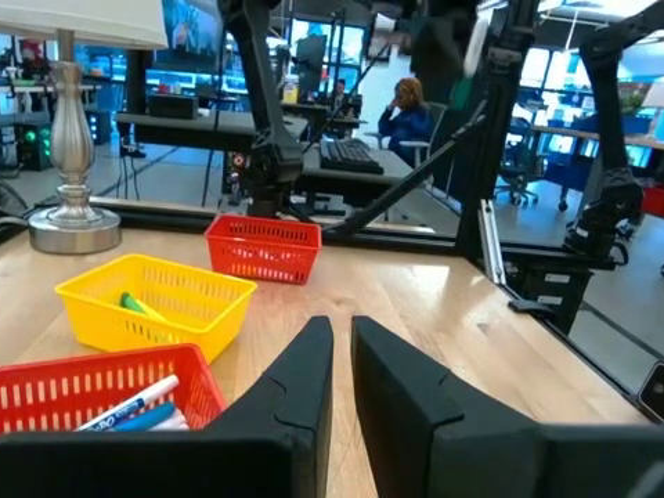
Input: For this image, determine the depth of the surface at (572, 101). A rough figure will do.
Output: 4996 mm.
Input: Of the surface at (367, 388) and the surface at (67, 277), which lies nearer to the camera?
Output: The surface at (367, 388).
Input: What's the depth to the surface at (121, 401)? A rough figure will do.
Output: 311 mm.
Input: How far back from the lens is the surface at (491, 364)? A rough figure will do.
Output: 483 mm.
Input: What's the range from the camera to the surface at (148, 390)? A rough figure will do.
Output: 306 mm.
